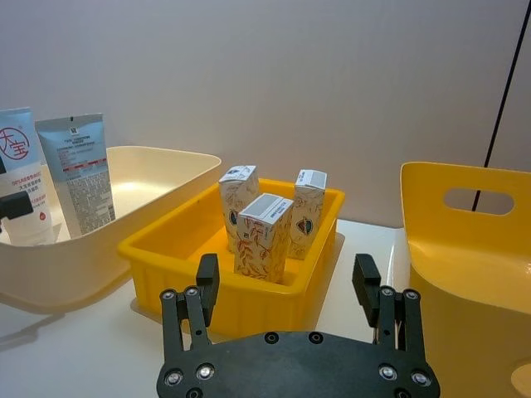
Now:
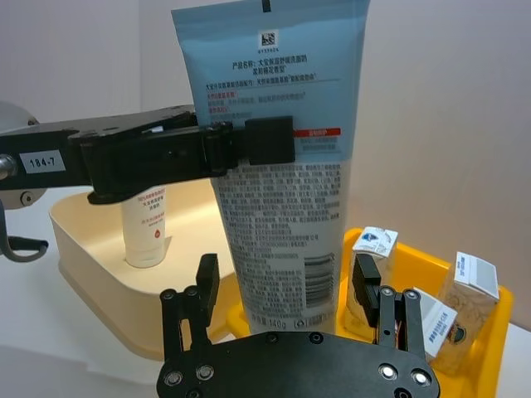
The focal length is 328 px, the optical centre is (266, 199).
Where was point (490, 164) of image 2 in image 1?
[317, 103]
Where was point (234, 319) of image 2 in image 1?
[125, 248]
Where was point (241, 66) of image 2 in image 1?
moved
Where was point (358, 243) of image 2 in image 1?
[224, 176]
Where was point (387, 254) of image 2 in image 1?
[245, 179]
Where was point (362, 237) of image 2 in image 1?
[227, 173]
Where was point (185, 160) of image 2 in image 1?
moved
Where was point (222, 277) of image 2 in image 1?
[110, 223]
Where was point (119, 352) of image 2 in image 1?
[23, 317]
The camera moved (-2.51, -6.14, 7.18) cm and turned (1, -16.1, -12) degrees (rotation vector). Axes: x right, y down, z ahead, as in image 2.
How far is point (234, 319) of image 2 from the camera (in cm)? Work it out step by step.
Same point in image 1: (125, 248)
Lens distortion: small
Corrected for the turn = (125, 248) rotated by (-1, 16.1, 12) degrees = (217, 231)
Parallax in y = 231 − 319 = -88 px
Pixels from centre = 231 − 199 = 32 px
Depth = (focal length × move down − pixels from centre × move ahead) ÷ parallax = (328 × (-6.14) − 32 × 7.18) ÷ (-88) = (-2013.92 − 229.76) ÷ (-88) = -2243.68 ÷ (-88) = 25.5 cm
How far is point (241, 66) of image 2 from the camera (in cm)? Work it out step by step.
Same point in image 1: it moved, so can't triangulate
Depth ≈ 11.0 cm
